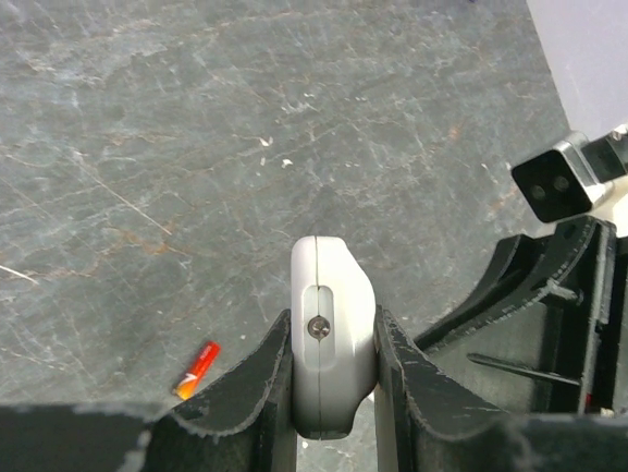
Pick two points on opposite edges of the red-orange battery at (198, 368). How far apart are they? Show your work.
True size ≈ 4.3 cm
Endpoints: (179, 397), (216, 343)
Size in pixels = √((216 − 179)² + (397 − 343)²) = 65 px
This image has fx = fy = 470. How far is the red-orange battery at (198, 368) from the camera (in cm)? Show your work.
Distance from the camera = focal length × true size / size in pixels = 470 × 4.3 / 65 = 31.1 cm
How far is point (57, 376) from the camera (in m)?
0.283
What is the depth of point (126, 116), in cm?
34.0
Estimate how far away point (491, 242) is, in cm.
53.9
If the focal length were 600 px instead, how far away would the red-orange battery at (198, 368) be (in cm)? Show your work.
Distance from the camera = focal length × true size / size in pixels = 600 × 4.3 / 65 = 39.7 cm
